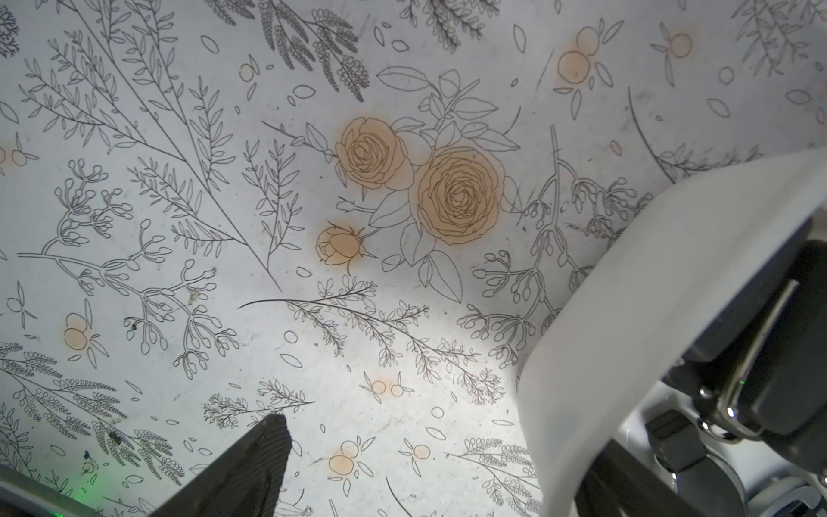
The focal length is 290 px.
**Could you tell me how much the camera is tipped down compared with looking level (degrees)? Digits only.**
79

